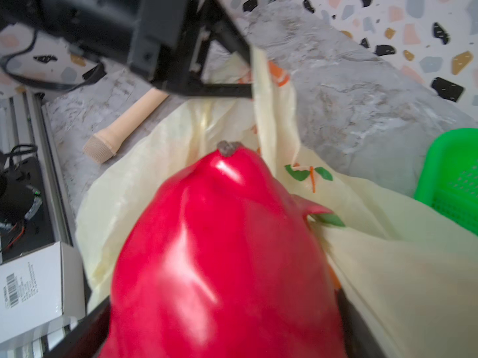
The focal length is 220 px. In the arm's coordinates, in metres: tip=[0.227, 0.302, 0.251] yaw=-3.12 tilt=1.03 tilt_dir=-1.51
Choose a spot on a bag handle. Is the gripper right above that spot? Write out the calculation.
Bag handle: pixel (261, 87)
Where the gripper would land: (239, 315)
Offset right in the picture ≈ 0.025 m
Offset up in the picture ≈ 0.136 m
Picture right, in the arm's axes = (cos(yaw), sin(yaw)) = (cos(-3.12), sin(-3.12)) = (-1.000, -0.022)
Picture up, in the arm's axes = (-sin(yaw), cos(yaw)) = (0.022, -1.000)
Move = offset right × picture right + offset up × picture up = 0.025 × (-1.000, -0.022) + 0.136 × (0.022, -1.000) = (-0.022, -0.137) m
Goal = tip + move = (0.227, 0.302) + (-0.022, -0.137) = (0.205, 0.165) m
Distance to move = √((-0.022)² + (-0.137)²) = 0.139 m
Lined up (within 0.02 m)? 0.139 ≥ 0.02, so no
